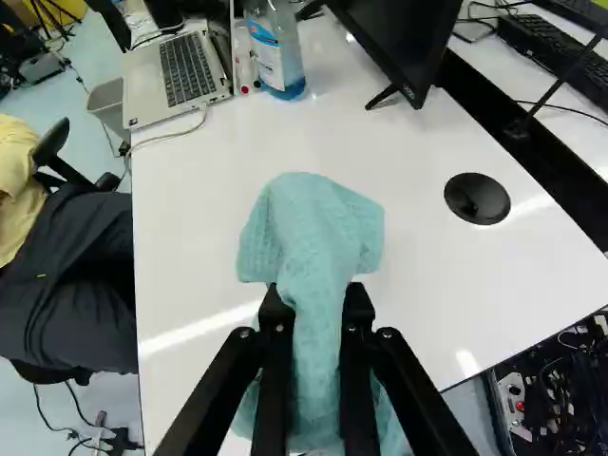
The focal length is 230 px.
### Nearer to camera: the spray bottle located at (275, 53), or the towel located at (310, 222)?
towel

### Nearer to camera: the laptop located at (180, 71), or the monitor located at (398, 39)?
monitor

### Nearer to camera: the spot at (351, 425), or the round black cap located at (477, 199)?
spot at (351, 425)

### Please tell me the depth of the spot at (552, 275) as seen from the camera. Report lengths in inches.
10.8

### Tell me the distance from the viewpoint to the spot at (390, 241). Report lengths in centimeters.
31.1

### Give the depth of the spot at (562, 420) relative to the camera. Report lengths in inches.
25.3

